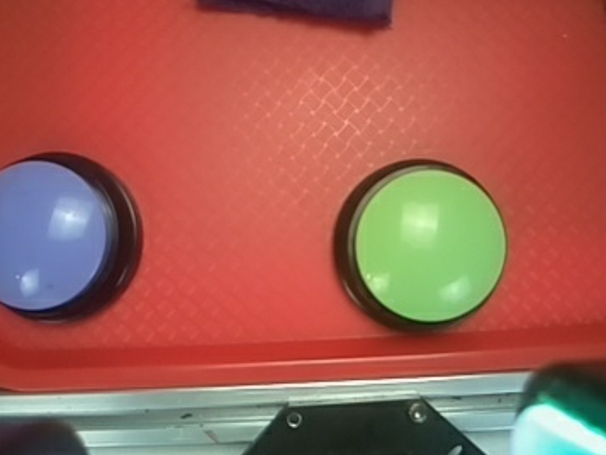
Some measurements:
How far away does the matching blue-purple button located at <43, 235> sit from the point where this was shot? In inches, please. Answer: 10 inches.
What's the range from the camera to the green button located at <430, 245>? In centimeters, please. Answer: 26 centimeters.
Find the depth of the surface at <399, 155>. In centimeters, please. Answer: 30 centimeters.
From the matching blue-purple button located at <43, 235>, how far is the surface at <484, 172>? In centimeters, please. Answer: 23 centimeters.
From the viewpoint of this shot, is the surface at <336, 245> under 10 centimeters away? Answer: No.
